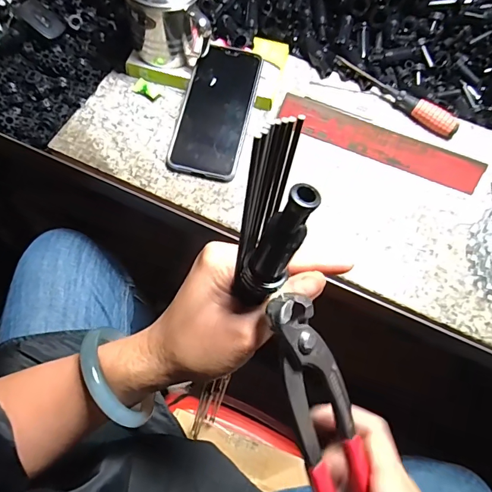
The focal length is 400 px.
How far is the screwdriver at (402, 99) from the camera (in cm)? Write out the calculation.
Edges: (335, 59), (456, 132)
True size across the line of sight ≈ 16.9 cm
Apparent size = √((456 − 335)² + (132 − 59)²) = 141 px
Depth = focal length × true size / apparent size = 400 × 16.9 / 141 = 47.9 cm
